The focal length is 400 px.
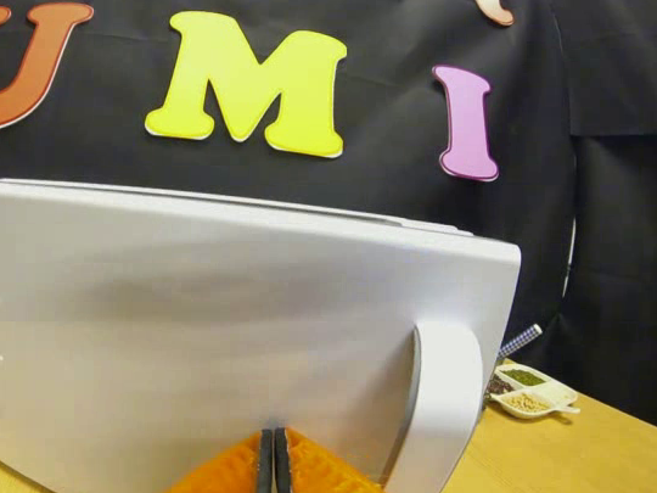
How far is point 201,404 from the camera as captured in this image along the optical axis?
0.442ft

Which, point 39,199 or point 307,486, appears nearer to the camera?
point 307,486

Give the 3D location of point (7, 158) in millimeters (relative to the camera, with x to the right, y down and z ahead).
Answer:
(-504, -167, 450)

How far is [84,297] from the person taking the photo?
13.0 centimetres

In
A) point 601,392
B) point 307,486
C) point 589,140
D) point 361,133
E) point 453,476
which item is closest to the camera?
point 307,486

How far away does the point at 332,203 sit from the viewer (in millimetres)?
687

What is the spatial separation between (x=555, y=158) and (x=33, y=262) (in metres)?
1.148

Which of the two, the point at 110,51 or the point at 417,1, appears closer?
the point at 110,51

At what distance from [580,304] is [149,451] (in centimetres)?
111.3

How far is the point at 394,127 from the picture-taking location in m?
0.728

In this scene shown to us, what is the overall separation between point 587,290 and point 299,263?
107.7 cm

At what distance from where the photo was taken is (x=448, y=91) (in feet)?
2.528

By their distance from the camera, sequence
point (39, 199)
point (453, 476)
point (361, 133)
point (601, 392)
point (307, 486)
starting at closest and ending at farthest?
1. point (307, 486)
2. point (39, 199)
3. point (453, 476)
4. point (361, 133)
5. point (601, 392)

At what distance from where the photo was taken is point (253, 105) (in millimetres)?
623

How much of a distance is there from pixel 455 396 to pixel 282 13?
783mm

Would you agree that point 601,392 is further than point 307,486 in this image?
Yes

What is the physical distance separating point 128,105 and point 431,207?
602mm

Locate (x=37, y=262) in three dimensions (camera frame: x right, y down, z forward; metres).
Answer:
(-0.119, 0.007, 0.127)

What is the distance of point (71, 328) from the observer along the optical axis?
0.131m

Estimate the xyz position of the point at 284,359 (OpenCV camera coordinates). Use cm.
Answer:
(-1.5, 4.6, 13.4)

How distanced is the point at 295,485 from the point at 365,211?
639 millimetres

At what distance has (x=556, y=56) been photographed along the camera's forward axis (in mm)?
946

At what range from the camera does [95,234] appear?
0.127 metres
